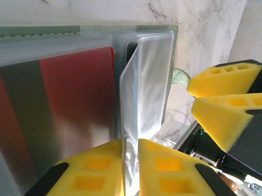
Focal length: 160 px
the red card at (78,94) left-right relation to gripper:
Left.
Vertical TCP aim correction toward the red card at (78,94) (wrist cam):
Up.
